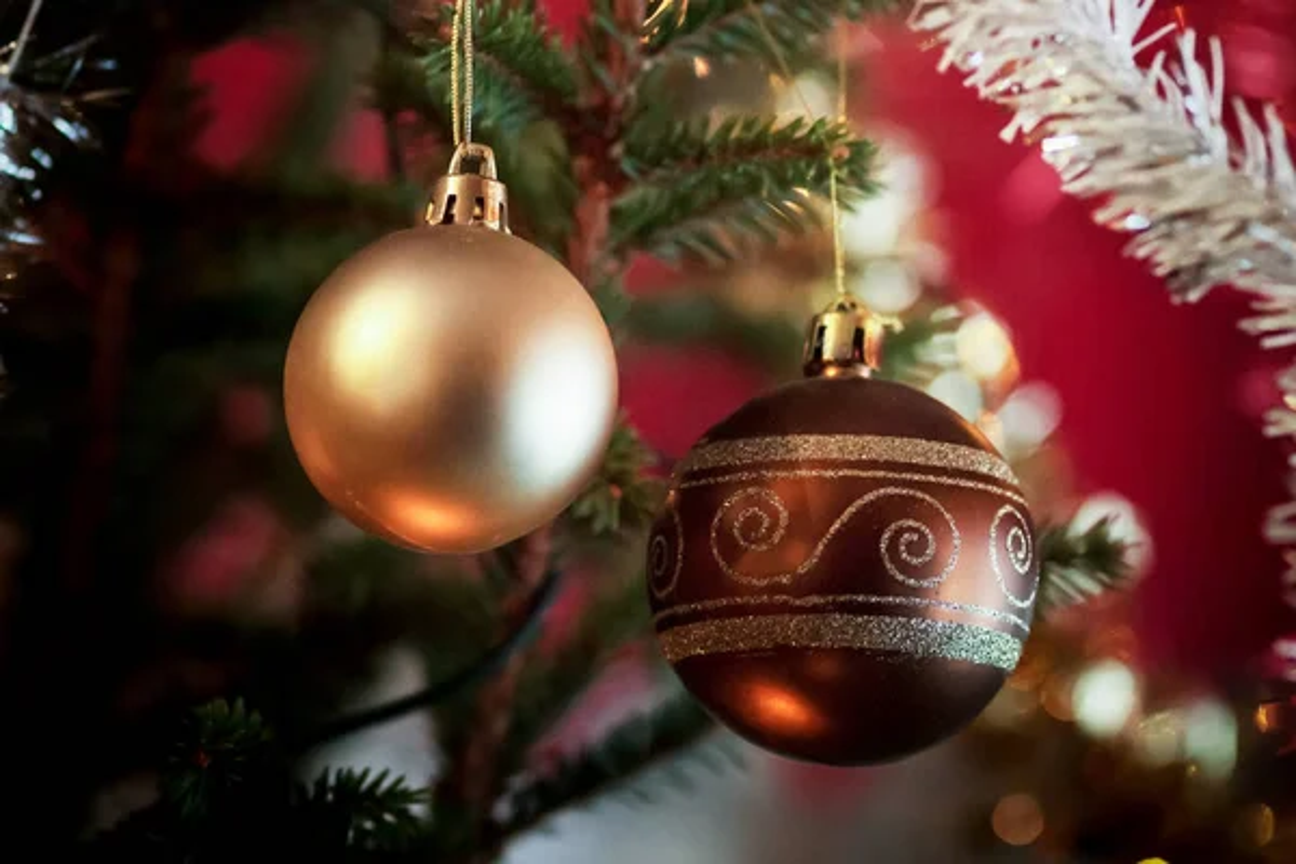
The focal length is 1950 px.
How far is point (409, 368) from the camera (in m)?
0.283
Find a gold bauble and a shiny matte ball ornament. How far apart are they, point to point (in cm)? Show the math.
Gold bauble: at (452, 381), depth ≈ 28.3 cm
Shiny matte ball ornament: at (843, 567), depth ≈ 30.1 cm
Offset in the image plane ≈ 6.5 cm
Depth offset = 30.1 − 28.3 = 1.8 cm
Straight-line distance = √(offset in the image plane² + depth offset²) = √(6.5² + 1.8²) = 6.7 cm
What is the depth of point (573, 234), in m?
0.370
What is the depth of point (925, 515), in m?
0.305
